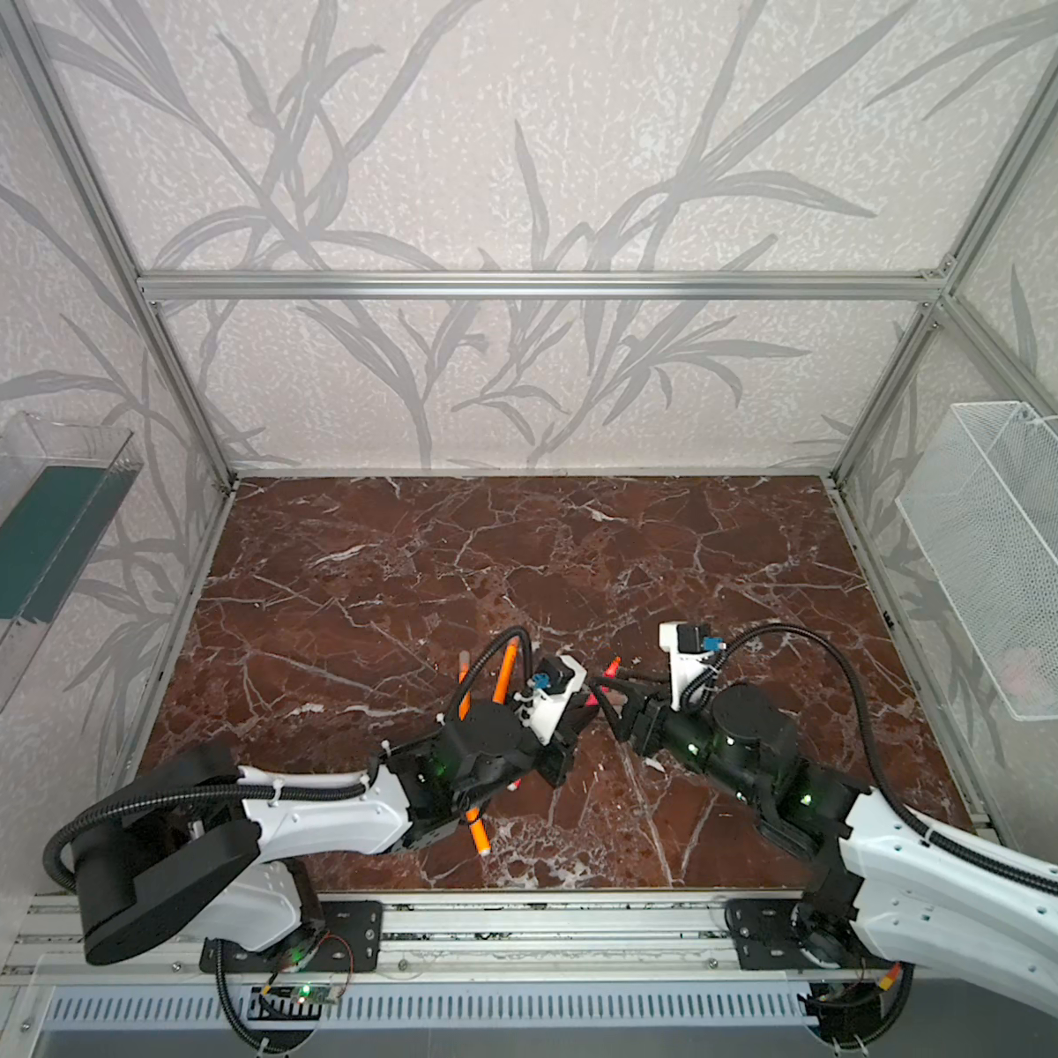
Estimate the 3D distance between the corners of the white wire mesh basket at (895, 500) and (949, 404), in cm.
16.6
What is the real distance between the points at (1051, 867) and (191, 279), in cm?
116.4
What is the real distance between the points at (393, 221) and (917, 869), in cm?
95.0
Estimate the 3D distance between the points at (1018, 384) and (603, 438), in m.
0.618
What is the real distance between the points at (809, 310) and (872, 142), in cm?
24.5
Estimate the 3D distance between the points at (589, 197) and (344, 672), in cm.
76.4
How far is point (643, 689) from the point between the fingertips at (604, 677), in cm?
8.8
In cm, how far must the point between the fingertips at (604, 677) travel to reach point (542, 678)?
13.8
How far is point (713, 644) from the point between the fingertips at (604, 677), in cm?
15.1
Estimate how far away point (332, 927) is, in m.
0.751
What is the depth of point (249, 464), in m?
1.261
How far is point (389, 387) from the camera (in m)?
1.131
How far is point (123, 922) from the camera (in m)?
0.412
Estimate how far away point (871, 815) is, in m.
0.564
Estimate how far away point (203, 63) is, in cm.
76.8
